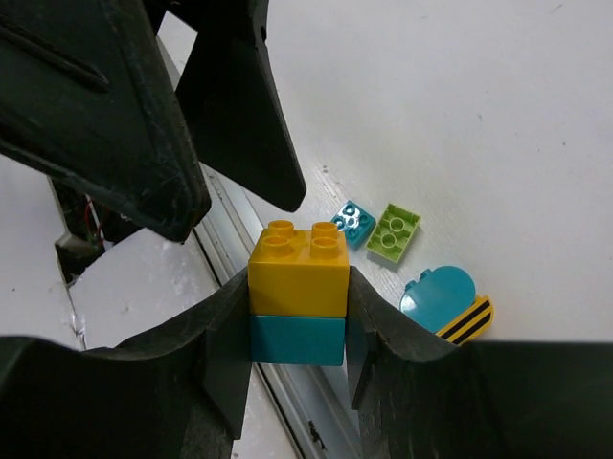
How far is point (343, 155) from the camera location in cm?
38.2

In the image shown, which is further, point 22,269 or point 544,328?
point 22,269

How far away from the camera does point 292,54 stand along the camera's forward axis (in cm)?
43.7

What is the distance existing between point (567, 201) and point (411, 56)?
8.44 inches

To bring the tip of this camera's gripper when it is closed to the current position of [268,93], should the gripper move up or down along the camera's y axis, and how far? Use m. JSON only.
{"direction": "up", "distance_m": 0.074}

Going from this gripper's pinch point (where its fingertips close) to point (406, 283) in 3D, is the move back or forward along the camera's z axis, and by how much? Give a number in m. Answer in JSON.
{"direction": "forward", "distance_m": 0.181}

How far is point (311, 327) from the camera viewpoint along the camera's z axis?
0.12 metres

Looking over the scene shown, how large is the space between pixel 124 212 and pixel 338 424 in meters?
0.29

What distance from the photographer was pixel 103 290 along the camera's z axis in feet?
1.26

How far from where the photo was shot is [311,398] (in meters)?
0.33

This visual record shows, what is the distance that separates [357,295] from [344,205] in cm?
25.9

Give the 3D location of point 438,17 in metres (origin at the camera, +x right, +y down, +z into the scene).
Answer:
(0.137, -0.233, 0.414)

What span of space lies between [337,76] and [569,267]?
0.963ft

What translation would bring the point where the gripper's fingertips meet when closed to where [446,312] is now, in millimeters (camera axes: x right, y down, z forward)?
(107, 46, 138)

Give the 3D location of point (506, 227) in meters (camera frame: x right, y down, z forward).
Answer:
(0.168, 0.000, 0.329)

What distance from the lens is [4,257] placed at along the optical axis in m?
0.42

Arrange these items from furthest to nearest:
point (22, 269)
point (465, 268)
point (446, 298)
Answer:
1. point (22, 269)
2. point (465, 268)
3. point (446, 298)

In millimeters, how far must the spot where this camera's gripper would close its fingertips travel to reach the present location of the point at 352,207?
200

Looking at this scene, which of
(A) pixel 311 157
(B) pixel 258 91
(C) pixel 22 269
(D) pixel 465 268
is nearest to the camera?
(B) pixel 258 91

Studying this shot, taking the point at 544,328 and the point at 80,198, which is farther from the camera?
the point at 80,198

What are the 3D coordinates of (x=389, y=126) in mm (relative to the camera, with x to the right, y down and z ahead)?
(76, -102, 382)

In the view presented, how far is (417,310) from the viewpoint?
11.50 inches

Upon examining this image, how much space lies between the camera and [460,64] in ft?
1.28

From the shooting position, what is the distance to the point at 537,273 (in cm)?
31.2

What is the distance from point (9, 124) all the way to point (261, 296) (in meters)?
0.08

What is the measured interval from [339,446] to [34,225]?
1.348 ft

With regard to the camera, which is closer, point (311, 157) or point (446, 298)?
point (446, 298)
